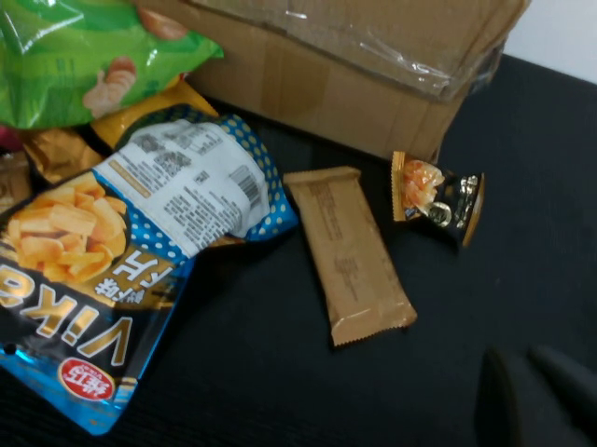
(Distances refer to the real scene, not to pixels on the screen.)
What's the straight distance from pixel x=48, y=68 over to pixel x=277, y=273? about 20.8cm
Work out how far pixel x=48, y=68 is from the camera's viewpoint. about 37.6cm
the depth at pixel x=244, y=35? about 42.5cm
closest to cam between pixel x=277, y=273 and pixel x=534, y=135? pixel x=277, y=273
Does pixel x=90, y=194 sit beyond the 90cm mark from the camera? no
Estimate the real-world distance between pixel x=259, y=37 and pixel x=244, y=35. about 1.2cm
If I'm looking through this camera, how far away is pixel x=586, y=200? about 49.3cm
